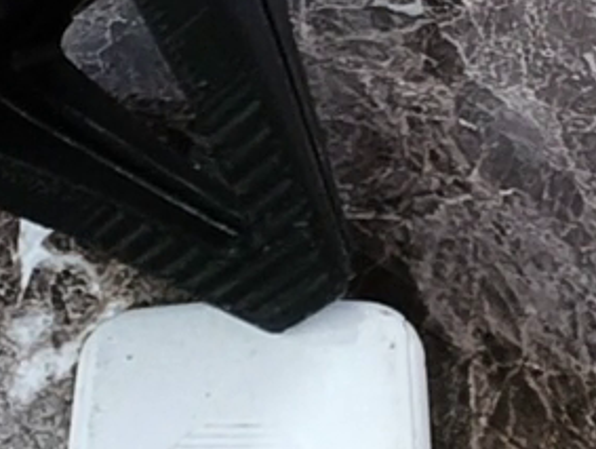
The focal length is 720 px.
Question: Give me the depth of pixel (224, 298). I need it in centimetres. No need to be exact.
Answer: About 10 cm

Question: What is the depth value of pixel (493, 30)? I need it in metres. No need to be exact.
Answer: About 0.16 m

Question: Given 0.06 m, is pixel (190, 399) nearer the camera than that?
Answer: Nope

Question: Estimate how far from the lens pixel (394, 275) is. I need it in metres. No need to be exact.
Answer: About 0.13 m

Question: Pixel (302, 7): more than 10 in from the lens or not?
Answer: Nope

